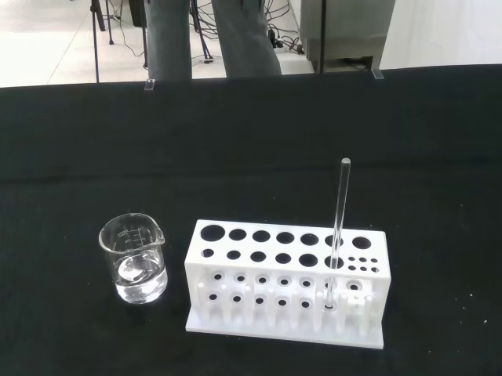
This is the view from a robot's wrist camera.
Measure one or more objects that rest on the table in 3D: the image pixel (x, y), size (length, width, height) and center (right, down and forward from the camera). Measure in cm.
- white test tube rack: [257, 280], [22.5, 10.5, 8.9], [4.2, 11.2, 56.8] cm
- glass beaker: [132, 243], [7.2, 6.7, 9.5], [-14.3, 8.8, 59.9] cm

